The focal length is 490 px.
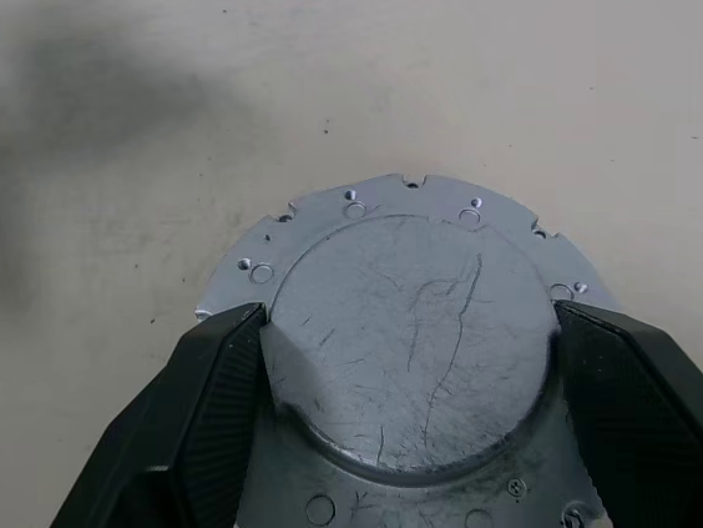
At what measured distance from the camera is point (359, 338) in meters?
0.094

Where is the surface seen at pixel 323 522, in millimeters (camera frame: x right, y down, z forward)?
(-5, 43, 81)

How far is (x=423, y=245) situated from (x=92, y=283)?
0.316ft

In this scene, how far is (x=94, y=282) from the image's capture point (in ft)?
0.461

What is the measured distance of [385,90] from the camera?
18.1cm

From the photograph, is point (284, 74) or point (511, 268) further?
point (284, 74)

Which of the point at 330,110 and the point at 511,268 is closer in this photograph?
the point at 511,268

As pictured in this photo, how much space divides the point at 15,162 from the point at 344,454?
0.147 metres

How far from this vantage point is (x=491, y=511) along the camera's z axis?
8.1 cm

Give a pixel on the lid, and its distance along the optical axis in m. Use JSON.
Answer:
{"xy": [414, 340], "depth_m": 0.094}

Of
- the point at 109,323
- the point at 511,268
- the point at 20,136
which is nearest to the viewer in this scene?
the point at 511,268

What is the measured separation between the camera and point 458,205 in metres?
0.112

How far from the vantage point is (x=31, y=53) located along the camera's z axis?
18.3cm

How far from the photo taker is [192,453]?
61 mm

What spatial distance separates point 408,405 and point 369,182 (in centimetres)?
5.3

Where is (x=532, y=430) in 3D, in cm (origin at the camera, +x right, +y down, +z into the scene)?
(3.2, 3.0, 8.8)

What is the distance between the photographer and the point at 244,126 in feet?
0.557

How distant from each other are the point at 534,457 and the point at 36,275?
13.7 cm
